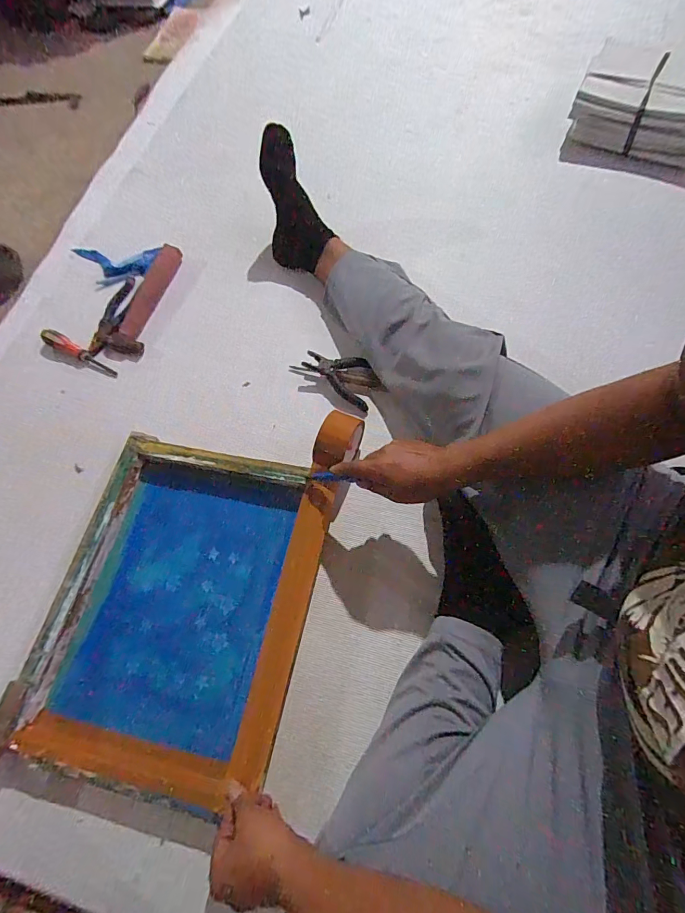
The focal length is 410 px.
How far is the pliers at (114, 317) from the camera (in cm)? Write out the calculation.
Edge pixels: (130, 277), (95, 355)
True span parallel to the image plane ≈ 16.9 cm
Span in the image = √((130 - 95)² + (355 - 277)²) = 85 px
Distance from the camera = focal length · true span / span in the image = 410 · 16.9 / 85 = 81.5 cm
